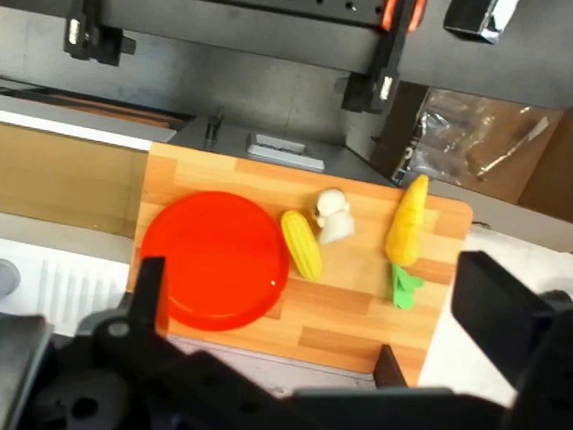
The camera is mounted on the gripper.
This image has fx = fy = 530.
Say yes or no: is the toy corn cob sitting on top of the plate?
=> No, the toy corn cob is lying beside the plate.
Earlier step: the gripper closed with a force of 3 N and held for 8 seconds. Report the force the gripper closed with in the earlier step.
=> The gripper closed with a force of 3 N.
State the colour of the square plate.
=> The plate is round, not square, and it is red.
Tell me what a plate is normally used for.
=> A plate is normally used for holding and serving food.
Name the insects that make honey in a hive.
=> Honeybees make honey in a hive.
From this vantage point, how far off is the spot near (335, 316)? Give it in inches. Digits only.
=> 26.8
